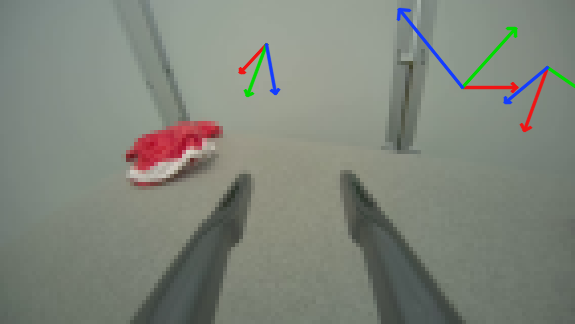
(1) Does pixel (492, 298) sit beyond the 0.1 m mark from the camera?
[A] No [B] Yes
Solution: [B]
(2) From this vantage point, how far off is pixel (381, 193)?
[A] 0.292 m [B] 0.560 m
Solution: [A]
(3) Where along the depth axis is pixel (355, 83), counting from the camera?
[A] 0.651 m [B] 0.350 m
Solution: [A]
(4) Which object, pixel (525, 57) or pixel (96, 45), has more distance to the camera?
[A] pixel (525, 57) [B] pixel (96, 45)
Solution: [B]
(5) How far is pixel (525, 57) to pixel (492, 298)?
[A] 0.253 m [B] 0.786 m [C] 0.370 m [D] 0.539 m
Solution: [D]
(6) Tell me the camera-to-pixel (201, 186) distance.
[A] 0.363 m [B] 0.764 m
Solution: [A]
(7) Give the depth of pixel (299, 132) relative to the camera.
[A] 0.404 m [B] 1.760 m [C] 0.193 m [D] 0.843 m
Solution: [D]
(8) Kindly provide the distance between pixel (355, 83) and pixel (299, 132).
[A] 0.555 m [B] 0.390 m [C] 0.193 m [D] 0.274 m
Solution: [D]
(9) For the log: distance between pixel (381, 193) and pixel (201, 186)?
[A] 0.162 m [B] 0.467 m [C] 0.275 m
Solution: [C]
